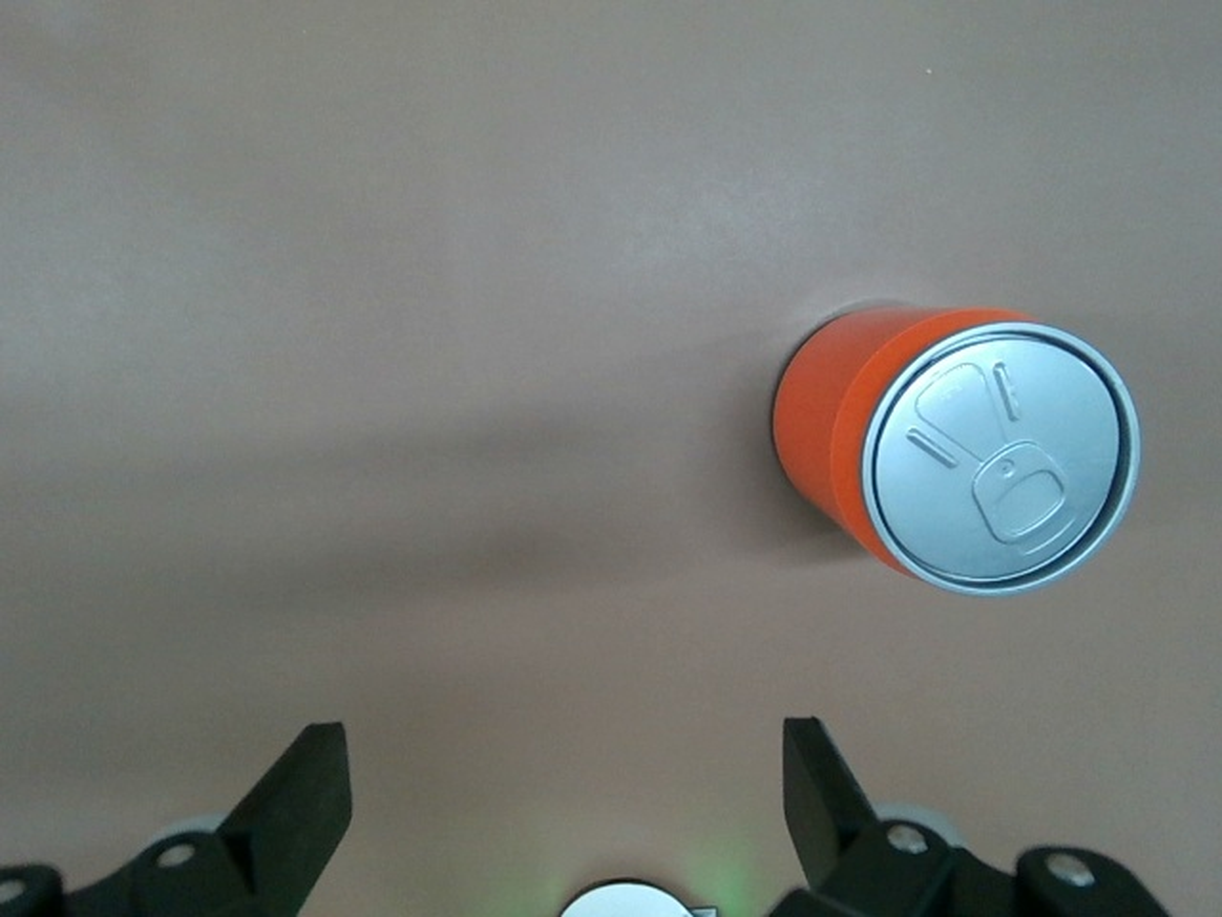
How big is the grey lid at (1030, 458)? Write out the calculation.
Actual size ~ 16.6 cm
Edge pixels: (863, 458), (1137, 458)
Apparent size = 1137 - 863 = 274 px
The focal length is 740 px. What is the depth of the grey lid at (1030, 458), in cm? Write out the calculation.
Depth = focal length * actual size / apparent size = 740 * 16.6 / 274 = 44.8 cm
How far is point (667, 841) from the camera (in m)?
0.70
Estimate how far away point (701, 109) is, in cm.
56.5
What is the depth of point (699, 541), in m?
0.64
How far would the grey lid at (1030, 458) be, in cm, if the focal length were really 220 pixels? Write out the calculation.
Depth = focal length * actual size / apparent size = 220 * 16.6 / 274 = 13.3 cm
